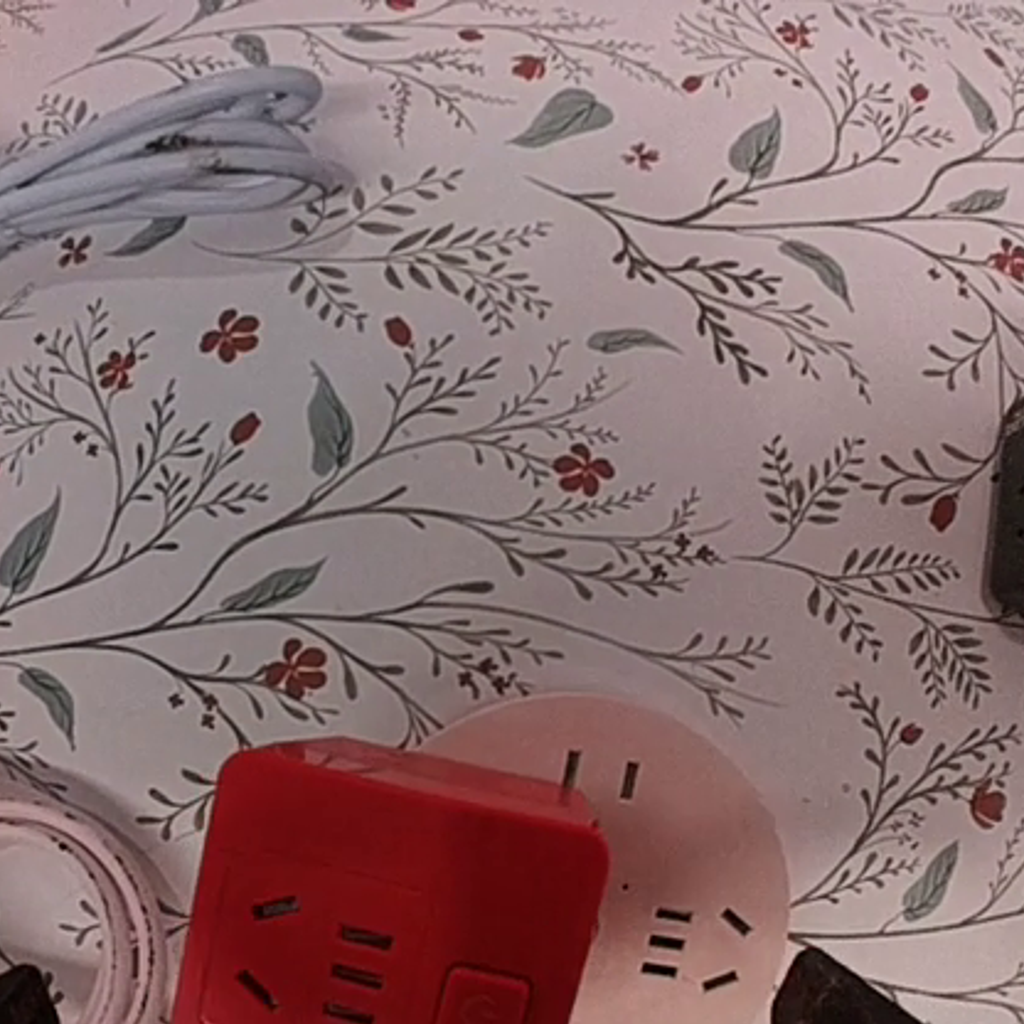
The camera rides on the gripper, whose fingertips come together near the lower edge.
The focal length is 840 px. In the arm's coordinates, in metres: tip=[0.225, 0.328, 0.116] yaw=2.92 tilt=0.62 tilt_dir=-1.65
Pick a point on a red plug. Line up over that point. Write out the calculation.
Red plug: at (397, 904)
Where the gripper would land: (426, 979)
Offset right in the picture ≈ -0.004 m
Offset up in the picture ≈ 0.011 m
Picture right, in the arm's axes = (cos(yaw), sin(yaw)) = (cos(2.92), sin(2.92)) = (-0.976, 0.220)
Picture up, in the arm's axes = (-sin(yaw), cos(yaw)) = (-0.220, -0.976)
Move = offset right × picture right + offset up × picture up = -0.004 × (-0.976, 0.220) + 0.011 × (-0.220, -0.976) = (0.001, -0.012) m
New position = tip + move = (0.225, 0.328) + (0.001, -0.012) = (0.226, 0.316) m
Length of the move = √(0.001² + (-0.012)²) = 0.012 m
Lined up before the move (within 0.02 m)? 0.012 < 0.02, so yes
